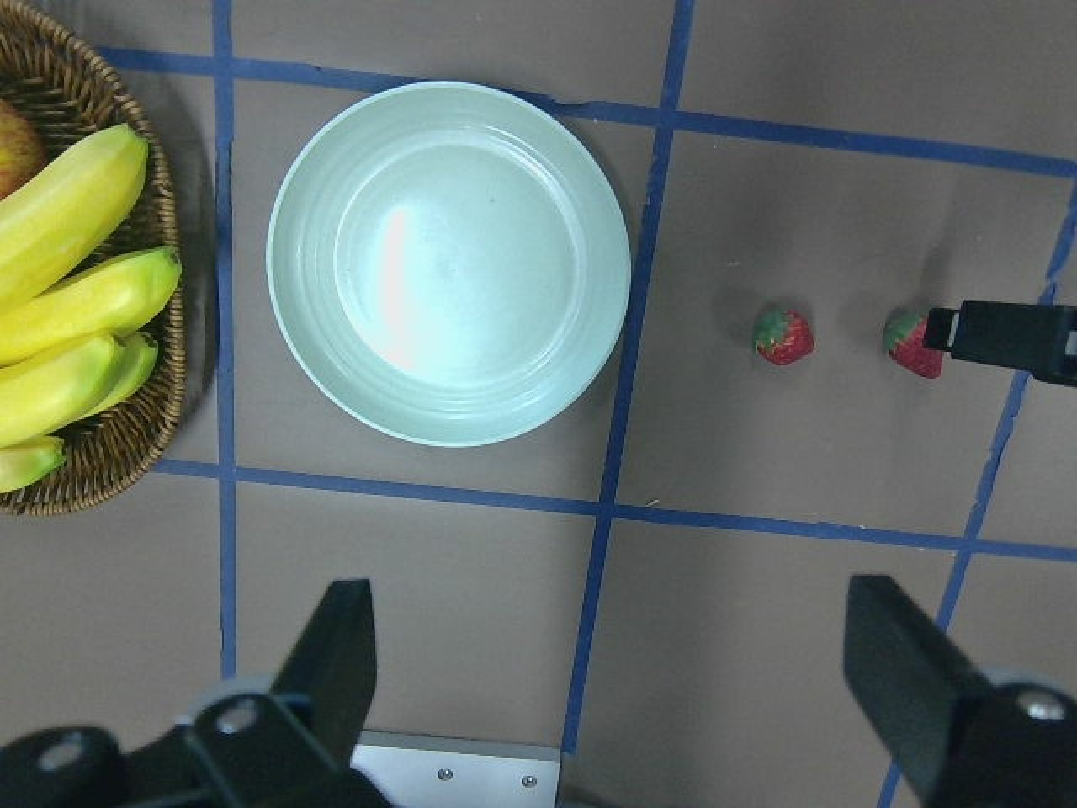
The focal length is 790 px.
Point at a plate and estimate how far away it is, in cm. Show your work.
Location: (450, 261)
Endpoints: (268, 264), (630, 264)
Size in pixels = 630 − 268 = 362 px
Physical size ≈ 19.6 cm
Depth = focal length × physical size ÷ size in pixels = 790 × 19.6 ÷ 362 = 42.8 cm
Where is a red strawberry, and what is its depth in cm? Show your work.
Location: (783, 337)
Endpoints: (754, 336), (811, 336)
Size in pixels = 811 − 754 = 57 px
Physical size ≈ 3.1 cm
Depth = focal length × physical size ÷ size in pixels = 790 × 3.1 ÷ 57 = 43.0 cm
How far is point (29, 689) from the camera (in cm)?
54.3
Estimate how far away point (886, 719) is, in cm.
12.6
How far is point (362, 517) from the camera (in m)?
0.502
